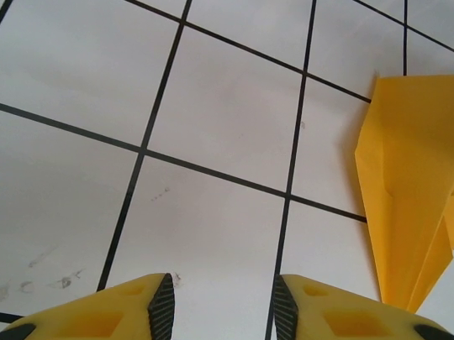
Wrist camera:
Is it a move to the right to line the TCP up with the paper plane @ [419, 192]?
yes
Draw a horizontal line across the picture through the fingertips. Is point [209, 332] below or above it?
Point [209, 332] appears below the fingertips in the picture.
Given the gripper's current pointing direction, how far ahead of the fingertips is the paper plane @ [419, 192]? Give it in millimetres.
Something like 133 mm.
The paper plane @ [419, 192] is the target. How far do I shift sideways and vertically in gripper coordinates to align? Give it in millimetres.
You'd move 139 mm to the right and 47 mm down.
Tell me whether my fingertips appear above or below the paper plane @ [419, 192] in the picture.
In the picture, the fingertips are below the paper plane @ [419, 192].
